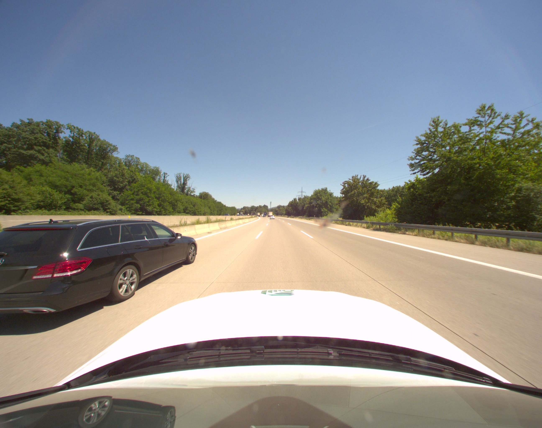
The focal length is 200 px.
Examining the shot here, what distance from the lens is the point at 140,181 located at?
47396mm

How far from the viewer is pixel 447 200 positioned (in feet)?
52.6

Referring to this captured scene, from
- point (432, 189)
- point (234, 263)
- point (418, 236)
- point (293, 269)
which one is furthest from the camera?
point (432, 189)

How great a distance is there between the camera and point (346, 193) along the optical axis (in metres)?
36.4

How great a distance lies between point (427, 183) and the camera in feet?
54.8

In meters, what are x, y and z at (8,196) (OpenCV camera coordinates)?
(-30.59, -1.82, 23.25)

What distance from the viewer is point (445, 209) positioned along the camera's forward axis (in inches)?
672

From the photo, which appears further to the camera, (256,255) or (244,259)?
(256,255)

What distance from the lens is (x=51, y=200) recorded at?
103ft

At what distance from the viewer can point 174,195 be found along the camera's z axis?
198ft

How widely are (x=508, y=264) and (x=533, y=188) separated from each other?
974 cm

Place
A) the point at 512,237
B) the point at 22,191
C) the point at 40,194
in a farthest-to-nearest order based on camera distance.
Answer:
1. the point at 40,194
2. the point at 22,191
3. the point at 512,237

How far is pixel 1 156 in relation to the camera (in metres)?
62.7

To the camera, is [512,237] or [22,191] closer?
[512,237]

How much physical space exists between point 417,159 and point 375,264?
55.0 feet

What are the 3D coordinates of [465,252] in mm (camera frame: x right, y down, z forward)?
(7232, 1473, 7695)

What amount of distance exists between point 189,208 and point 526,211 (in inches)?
3201

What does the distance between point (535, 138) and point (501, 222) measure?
22.7 ft

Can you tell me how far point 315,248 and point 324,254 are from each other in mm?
1422

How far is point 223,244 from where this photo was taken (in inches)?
428

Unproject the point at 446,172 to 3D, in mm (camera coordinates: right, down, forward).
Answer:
(12542, -2881, 14815)

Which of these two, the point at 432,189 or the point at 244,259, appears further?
the point at 432,189

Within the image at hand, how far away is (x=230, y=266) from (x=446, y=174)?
16.9 m
